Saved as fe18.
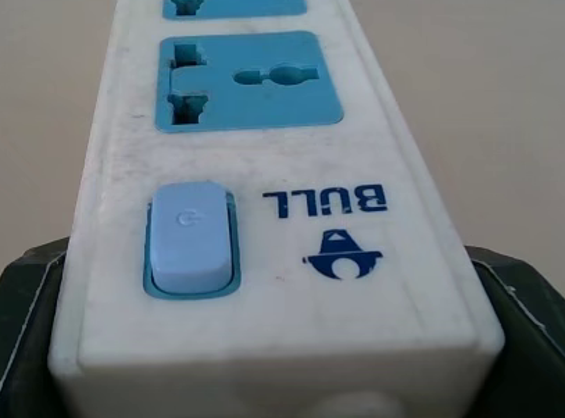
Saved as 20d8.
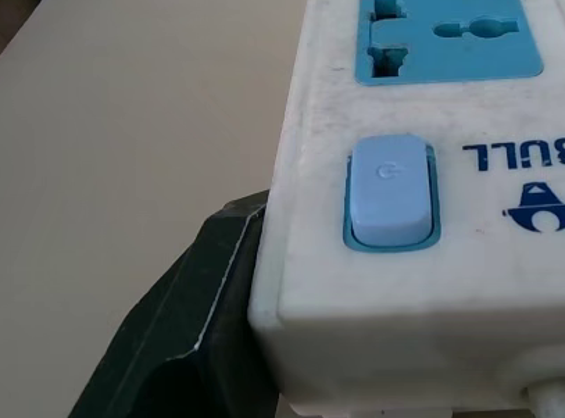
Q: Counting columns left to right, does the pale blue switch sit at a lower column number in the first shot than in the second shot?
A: yes
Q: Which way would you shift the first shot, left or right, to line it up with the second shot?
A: right
